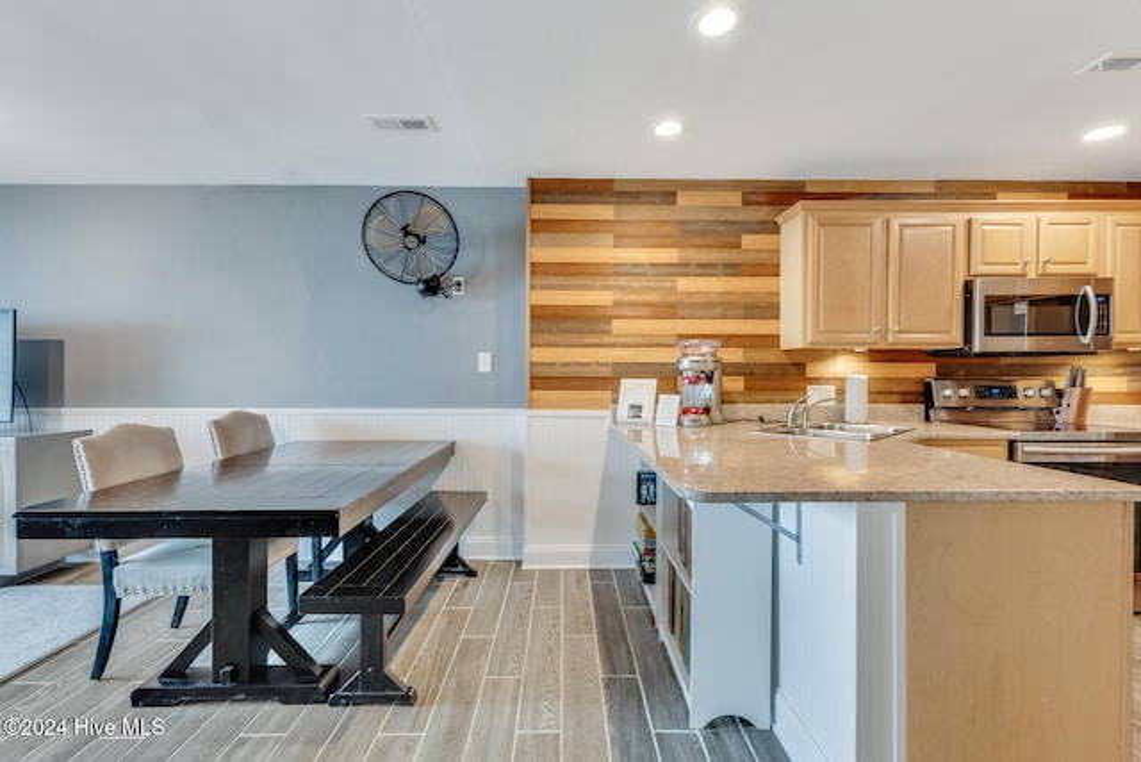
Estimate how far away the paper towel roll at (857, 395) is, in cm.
307.6
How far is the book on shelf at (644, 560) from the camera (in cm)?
261.9
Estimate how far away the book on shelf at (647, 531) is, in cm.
271.6
